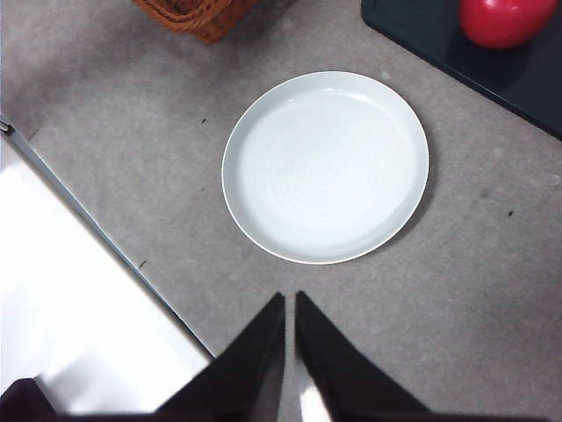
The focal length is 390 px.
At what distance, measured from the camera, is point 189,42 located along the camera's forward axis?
0.454 m

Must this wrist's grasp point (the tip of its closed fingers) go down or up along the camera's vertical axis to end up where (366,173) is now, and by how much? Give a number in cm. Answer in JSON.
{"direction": "up", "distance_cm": 6.3}

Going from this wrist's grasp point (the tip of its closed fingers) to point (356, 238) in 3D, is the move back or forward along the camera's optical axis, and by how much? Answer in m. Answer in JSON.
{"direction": "forward", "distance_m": 0.218}

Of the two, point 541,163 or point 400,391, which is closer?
point 400,391

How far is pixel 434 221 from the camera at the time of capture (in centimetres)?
33.6

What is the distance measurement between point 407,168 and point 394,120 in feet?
0.155

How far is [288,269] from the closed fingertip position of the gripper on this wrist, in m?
0.230

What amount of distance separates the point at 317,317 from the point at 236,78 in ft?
1.212

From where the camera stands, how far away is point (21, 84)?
1.624 ft

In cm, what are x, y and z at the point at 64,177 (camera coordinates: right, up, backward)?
(-24.5, 3.6, -43.7)

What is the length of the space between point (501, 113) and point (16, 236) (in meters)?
0.500

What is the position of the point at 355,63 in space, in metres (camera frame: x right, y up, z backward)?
(0.067, 0.146, -0.398)

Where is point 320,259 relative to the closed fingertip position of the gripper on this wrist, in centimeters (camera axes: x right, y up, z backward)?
(2.6, -1.3, -21.3)

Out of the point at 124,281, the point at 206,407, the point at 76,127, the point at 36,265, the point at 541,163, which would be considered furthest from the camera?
the point at 76,127

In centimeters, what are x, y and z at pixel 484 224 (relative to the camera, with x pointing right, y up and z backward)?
(16.1, -1.2, -32.6)

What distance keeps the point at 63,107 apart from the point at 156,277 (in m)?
0.248

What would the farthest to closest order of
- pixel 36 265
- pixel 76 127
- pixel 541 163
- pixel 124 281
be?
pixel 76 127 > pixel 36 265 > pixel 124 281 > pixel 541 163

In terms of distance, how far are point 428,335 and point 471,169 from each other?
145 millimetres

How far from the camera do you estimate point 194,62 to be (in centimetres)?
44.4

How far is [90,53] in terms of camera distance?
0.485 metres

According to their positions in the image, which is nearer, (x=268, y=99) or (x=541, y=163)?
(x=541, y=163)

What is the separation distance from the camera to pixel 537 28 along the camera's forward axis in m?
0.324

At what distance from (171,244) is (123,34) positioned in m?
0.278

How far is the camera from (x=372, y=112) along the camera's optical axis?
0.373 meters

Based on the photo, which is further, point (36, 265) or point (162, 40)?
point (162, 40)

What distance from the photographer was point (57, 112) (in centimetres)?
46.8

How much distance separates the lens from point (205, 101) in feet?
1.395
